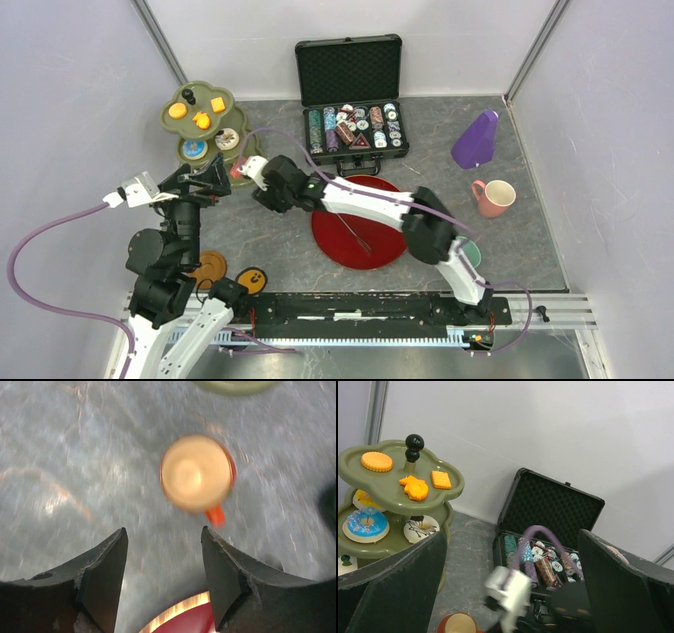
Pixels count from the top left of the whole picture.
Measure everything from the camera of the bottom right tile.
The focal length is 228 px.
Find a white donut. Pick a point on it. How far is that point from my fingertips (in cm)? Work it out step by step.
Where the fingertips would meet: pixel (511, 536), depth ~ 14.9 cm
White donut: pixel (419, 527), depth ~ 44.7 cm
Ahead = object depth - fingertip depth = 44.7 - 14.9 = 29.8 cm
Right of the fingertips ~ -18.5 cm
Down from the fingertips ~ 2.1 cm
Total distance = sqrt(ahead**2 + right**2 + down**2) = sqrt(29.8**2 + (-18.5)**2 + 2.1**2) = 35.1 cm
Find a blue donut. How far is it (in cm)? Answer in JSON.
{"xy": [366, 524], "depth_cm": 39.7}
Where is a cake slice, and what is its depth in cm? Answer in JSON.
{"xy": [343, 563], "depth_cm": 42.7}
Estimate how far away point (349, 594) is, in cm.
6.1
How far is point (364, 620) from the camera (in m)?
0.067
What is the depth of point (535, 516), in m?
0.747
